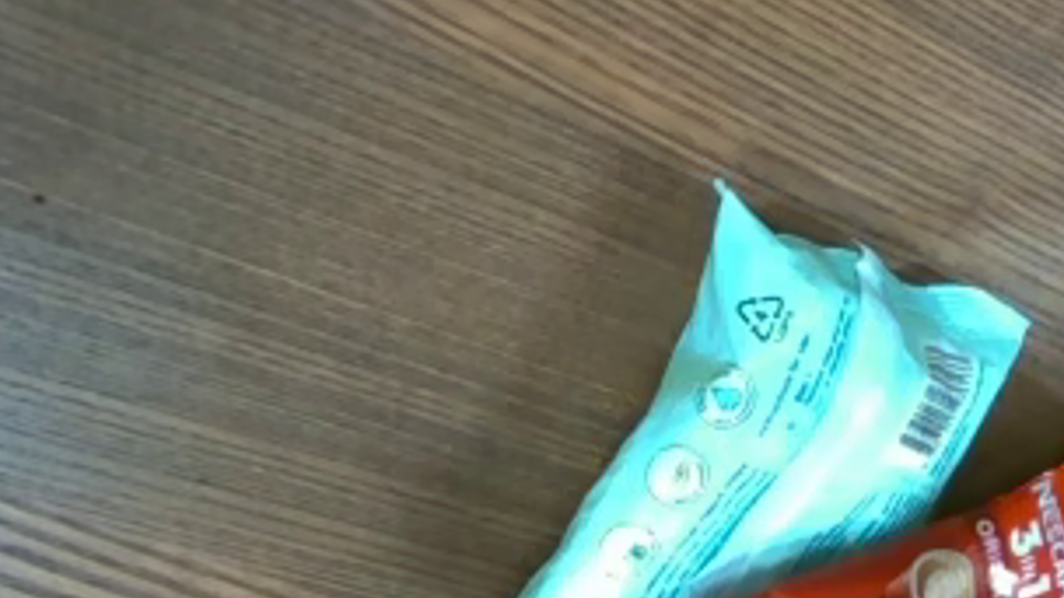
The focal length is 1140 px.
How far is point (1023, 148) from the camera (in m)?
0.258
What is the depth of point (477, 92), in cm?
22.6
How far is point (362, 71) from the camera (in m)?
0.220
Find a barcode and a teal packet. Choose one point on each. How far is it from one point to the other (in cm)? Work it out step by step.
Barcode: at (950, 368), depth ≈ 24.1 cm
Teal packet: at (841, 368), depth ≈ 22.6 cm
Difference in the image plane ≈ 2.6 cm
Depth difference = 24.1 - 22.6 = 1.5 cm
Distance = √(difference in the image plane² + depth difference²) = √(2.6² + 1.5²) = 3.0 cm
